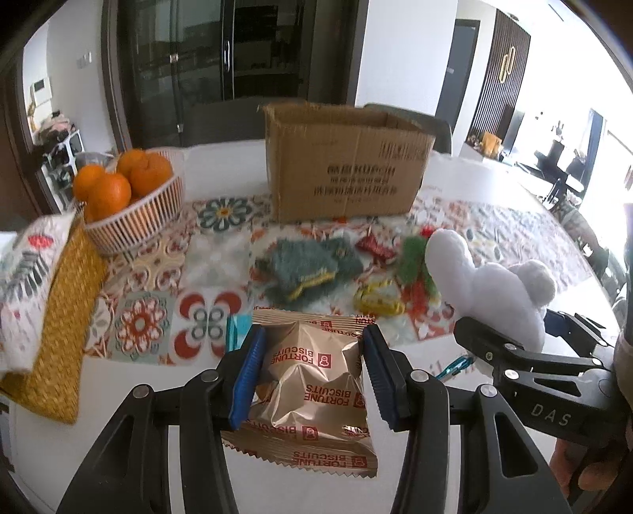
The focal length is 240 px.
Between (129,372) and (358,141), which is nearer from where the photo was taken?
(129,372)

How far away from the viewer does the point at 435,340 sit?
25.3 centimetres

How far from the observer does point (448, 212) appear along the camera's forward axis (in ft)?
1.424

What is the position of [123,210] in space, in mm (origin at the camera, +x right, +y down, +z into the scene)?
(-259, -80, 250)

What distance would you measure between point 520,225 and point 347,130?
0.541 m

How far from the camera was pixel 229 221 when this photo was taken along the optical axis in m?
0.361

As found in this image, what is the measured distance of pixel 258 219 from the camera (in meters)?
0.367

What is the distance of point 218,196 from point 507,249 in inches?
22.71

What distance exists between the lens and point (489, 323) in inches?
4.55

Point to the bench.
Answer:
(118, 395)

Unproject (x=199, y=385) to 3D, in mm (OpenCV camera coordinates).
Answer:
(-38, 39, 68)

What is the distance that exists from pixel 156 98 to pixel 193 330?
1.643 meters

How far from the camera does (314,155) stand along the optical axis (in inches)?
11.00

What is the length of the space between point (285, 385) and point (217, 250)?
271 millimetres

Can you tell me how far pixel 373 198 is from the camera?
1.164 feet

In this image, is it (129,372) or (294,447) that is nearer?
(294,447)

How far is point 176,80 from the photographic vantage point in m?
0.968

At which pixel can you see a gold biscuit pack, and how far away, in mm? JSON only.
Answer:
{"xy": [312, 391], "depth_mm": 89}
